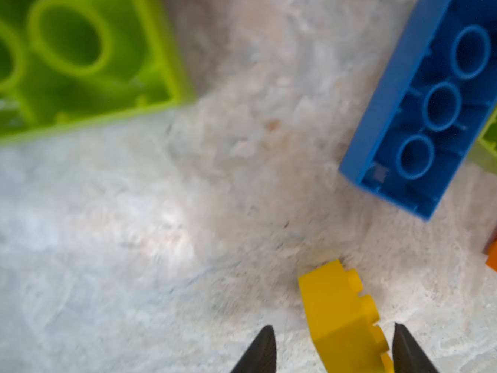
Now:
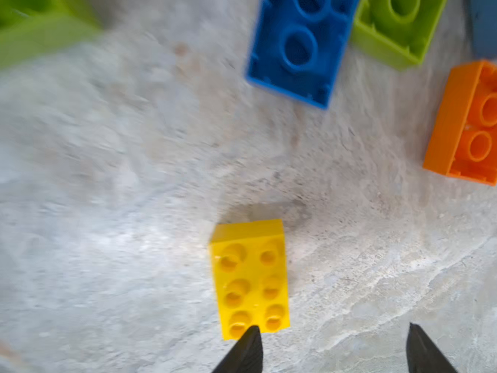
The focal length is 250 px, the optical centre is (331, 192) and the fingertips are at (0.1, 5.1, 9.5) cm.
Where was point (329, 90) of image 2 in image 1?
[436, 202]
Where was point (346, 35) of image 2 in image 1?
[466, 151]
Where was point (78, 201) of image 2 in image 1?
[121, 274]
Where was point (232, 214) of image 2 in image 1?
[287, 296]
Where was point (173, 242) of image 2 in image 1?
[218, 321]
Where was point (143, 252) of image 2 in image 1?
[183, 331]
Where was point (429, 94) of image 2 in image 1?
out of view
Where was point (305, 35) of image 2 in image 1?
[424, 145]
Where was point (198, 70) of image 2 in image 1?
[285, 148]
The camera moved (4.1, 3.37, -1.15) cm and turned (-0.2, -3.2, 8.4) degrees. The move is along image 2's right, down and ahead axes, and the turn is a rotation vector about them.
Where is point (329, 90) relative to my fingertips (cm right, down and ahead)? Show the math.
Match in image 1: (436, 202)
Lens distortion: small
Without the rotation = (436, 202) rotated by (0.2, 3.2, -8.4) degrees = (453, 184)
Shift in x = 453 − 329 = 124 px
Pixels from centre = 453 − 331 = 122 px
Depth = (focal length × move right − pixels from centre × move ahead) / shift = (250 × 4.1 − 122 × (-1.15)) / 124 = (1025 − (-140.3)) / 124 = 1165.3 / 124 = 9.4 cm
Right of the camera ≈ 0.0 cm
Down from the camera ≈ -3.6 cm
Offset = (right, down, depth) − fingertips = (0.0, -3.6, 9.4) − (0.1, 5.1, 9.5) = (-0.1, -8.7, -0.1) cm
If I closed now, would that point be between the fingertips? no
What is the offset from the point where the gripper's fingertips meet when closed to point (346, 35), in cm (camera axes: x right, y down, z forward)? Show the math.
Match in image 1: (466, 151)
Lens distortion: small
Without the rotation = (466, 151) rotated by (0.2, 3.2, -8.4) degrees = (477, 128)
Shift in x = 477 − 346 = 131 px
Pixels from centre = 477 − 331 = 146 px
Depth = (focal length × move right − pixels from centre × move ahead) / shift = (250 × 4.1 − 146 × (-1.15)) / 131 = (1025 − (-167.9)) / 131 = 1192.9 / 131 = 9.1 cm
Right of the camera ≈ 0.6 cm
Down from the camera ≈ -5.3 cm
Offset = (right, down, depth) − fingertips = (0.6, -5.3, 9.1) − (0.1, 5.1, 9.5) = (0.5, -10.4, -0.4) cm
If I closed now, would that point be between the fingertips? no
